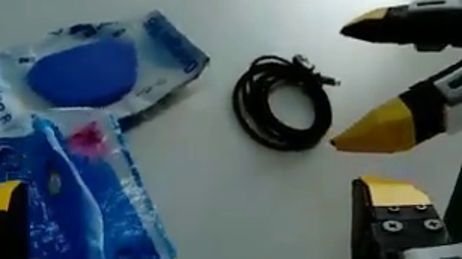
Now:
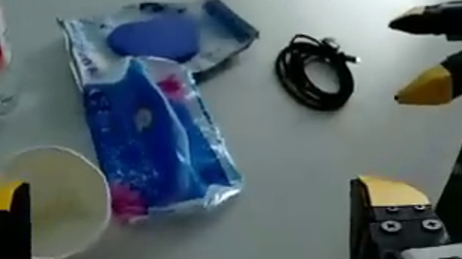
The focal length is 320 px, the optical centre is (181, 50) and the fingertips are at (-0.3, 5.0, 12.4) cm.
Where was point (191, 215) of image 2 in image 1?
out of view
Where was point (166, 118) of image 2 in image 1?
[74, 186]
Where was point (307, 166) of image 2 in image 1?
[264, 229]
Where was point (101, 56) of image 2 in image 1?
[18, 99]
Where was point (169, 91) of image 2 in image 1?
[87, 145]
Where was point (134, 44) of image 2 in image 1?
[58, 81]
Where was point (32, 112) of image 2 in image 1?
out of view
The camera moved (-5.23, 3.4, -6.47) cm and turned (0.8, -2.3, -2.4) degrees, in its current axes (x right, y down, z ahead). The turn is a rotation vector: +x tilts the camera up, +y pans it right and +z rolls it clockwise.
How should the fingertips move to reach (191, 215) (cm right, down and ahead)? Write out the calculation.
In image 1: out of view, so can't triangulate
Estimated depth ≈ 22.9 cm
Right of the camera ≈ 0.8 cm
Down from the camera ≈ 13.0 cm
Offset = (right, down, depth) − fingertips = (0.8, 13.0, 22.9) − (-0.3, 5.0, 12.4) = (1.1, 8.0, 10.5) cm
Would closing now pinch that exact spot? no
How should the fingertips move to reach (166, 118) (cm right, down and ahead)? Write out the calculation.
In image 1: (74, 186)
Lens distortion: too large to triangulate
Estimated depth ≈ 24.8 cm
Right of the camera = (x − centre x) × depth / focal length = (166 − 181) × 24.8 / 320 = -1.2 cm
Down from the camera = (y − centre y) × depth / focal length = (118 − 50) × 24.8 / 320 = 5.3 cm
Offset = (right, down, depth) − fingertips = (-1.2, 5.3, 24.8) − (-0.3, 5.0, 12.4) = (-0.9, 0.3, 12.4) cm
Would closing now pinch that exact spot? no
